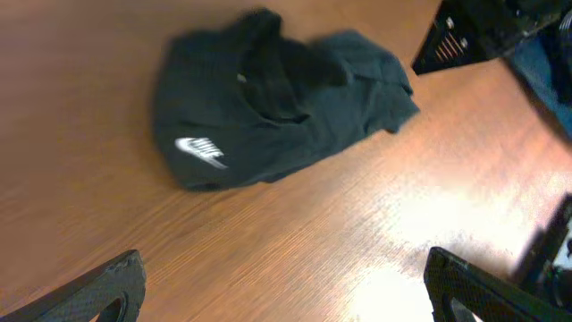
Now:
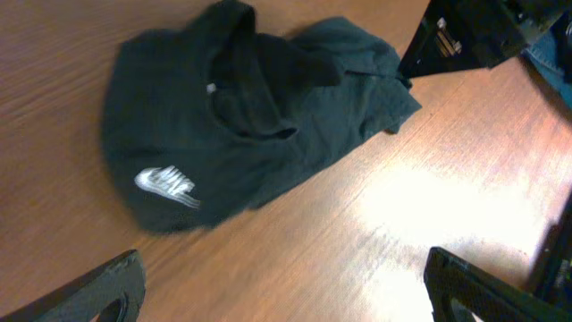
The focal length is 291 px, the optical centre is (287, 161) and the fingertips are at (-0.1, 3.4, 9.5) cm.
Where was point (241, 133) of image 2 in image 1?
[264, 115]
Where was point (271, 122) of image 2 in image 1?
[289, 108]
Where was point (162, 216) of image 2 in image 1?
[194, 176]
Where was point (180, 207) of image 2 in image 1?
[210, 168]
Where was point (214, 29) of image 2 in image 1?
[246, 32]
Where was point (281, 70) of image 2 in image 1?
[299, 68]
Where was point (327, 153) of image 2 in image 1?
[334, 142]
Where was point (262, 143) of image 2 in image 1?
[280, 125]
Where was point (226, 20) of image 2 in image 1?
[257, 25]
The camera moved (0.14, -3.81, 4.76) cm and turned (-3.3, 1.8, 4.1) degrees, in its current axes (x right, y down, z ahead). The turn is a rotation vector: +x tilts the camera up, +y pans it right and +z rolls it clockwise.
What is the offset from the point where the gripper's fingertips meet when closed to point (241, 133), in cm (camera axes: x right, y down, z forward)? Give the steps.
Same point in image 1: (264, 115)
Lens distortion: small
With the camera's turn undone = (264, 115) rotated by (3.3, -1.8, -4.1) degrees = (251, 100)
Parallax in y = 100 − 133 = -33 px
Pixels from centre = 100 − 161 = -61 px
Depth = (focal length × move down − pixels from centre × move ahead) / parallax = (291 × (-3.81) − (-61) × 4.76) / (-33) = (-1108.71 − (-290.36)) / (-33) = -818.35 / (-33) = 24.8 cm
Right of the camera = (x − centre x) × depth / focal length = (241 − 287) × 24.8 / 291 = -3.9 cm
Down from the camera = (y − centre y) × depth / focal length = (133 − 161) × 24.8 / 291 = -2.4 cm
Offset = (right, down, depth) − fingertips = (-3.9, -2.4, 24.8) − (-0.1, 3.4, 9.5) = (-3.8, -5.8, 15.3) cm
Between the fingers? no
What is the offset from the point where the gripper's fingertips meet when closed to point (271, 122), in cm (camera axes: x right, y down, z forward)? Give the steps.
Same point in image 1: (289, 108)
Lens distortion: small
With the camera's turn undone = (289, 108) rotated by (3.3, -1.8, -4.1) degrees = (275, 91)
Parallax in y = 91 − 122 = -31 px
Pixels from centre = 91 − 161 = -70 px
Depth = (focal length × move down − pixels from centre × move ahead) / parallax = (291 × (-3.81) − (-70) × 4.76) / (-31) = (-1108.71 − (-333.2)) / (-31) = -775.51 / (-31) = 25.0 cm
Right of the camera = (x − centre x) × depth / focal length = (271 − 287) × 25.0 / 291 = -1.4 cm
Down from the camera = (y − centre y) × depth / focal length = (122 − 161) × 25.0 / 291 = -3.4 cm
Offset = (right, down, depth) − fingertips = (-1.4, -3.4, 25.0) − (-0.1, 3.4, 9.5) = (-1.3, -6.8, 15.5) cm
Between the fingers? no
